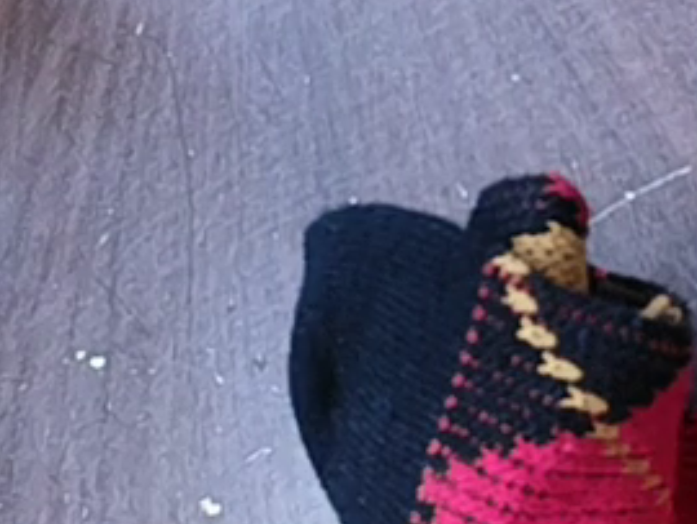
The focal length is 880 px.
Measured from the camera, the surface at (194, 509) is 150 mm away.
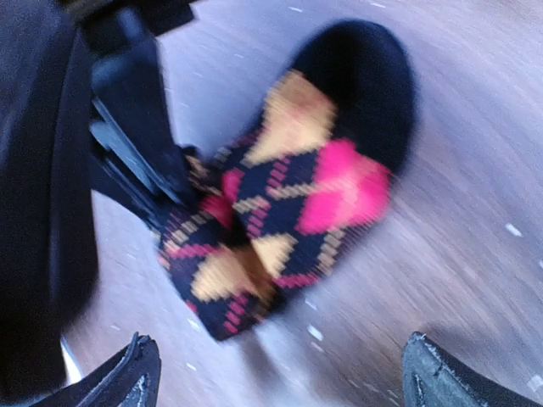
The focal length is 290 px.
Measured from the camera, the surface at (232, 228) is 112 mm away.
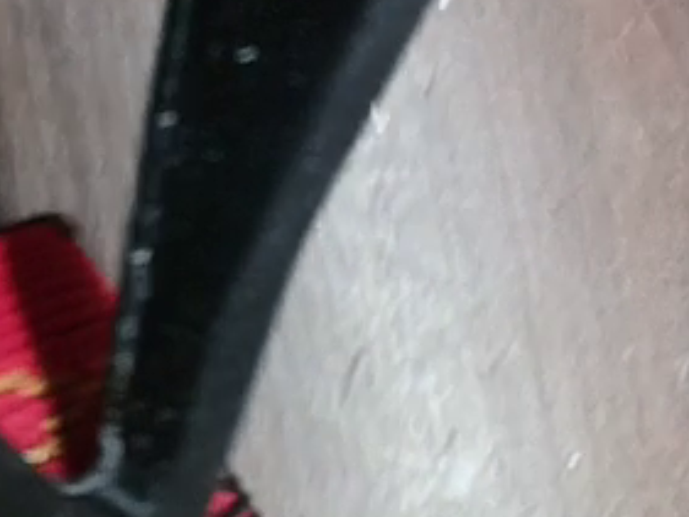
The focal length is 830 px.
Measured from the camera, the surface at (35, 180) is 100 mm away.
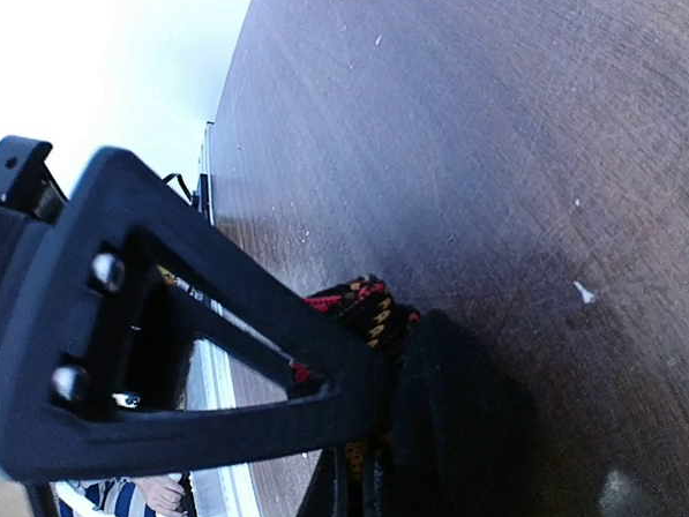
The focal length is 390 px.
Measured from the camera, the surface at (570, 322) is 68 mm away.
